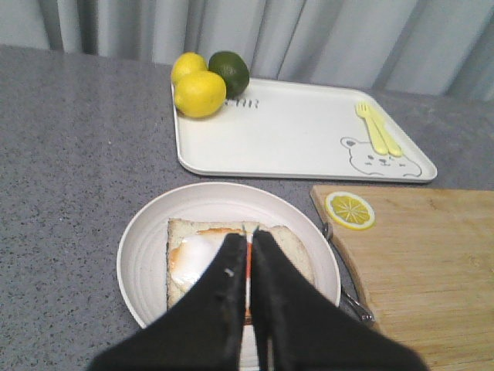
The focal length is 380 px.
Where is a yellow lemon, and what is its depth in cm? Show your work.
Location: (199, 94)
Edge pixels: (174, 94), (225, 94)
Apparent size = 225 - 174 = 51 px
Physical size ≈ 7.4 cm
Distance = focal length * physical size / apparent size = 380 * 7.4 / 51 = 55.1 cm
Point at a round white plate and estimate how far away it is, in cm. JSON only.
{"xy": [211, 201], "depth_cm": 41.4}
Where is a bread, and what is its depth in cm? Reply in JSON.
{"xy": [181, 228], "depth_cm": 36.2}
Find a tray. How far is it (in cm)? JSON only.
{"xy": [285, 129], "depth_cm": 59.0}
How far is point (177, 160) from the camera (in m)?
0.48
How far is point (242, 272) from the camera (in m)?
0.10
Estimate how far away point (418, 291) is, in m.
0.37
